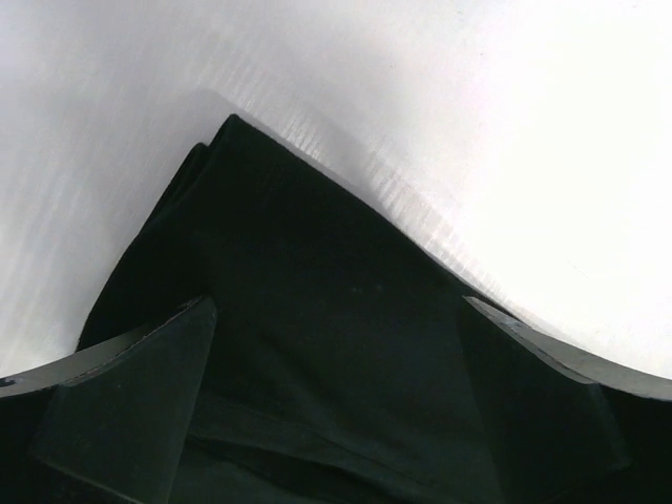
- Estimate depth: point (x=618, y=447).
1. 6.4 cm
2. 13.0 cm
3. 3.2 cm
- 1
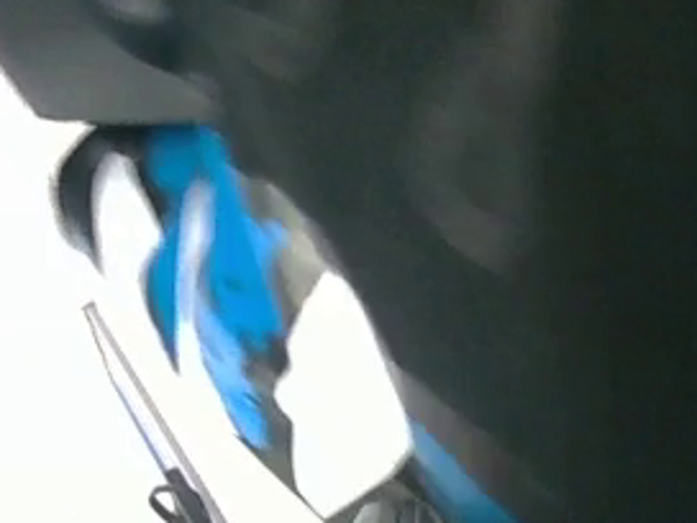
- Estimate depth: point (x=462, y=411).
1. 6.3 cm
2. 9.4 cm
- 2
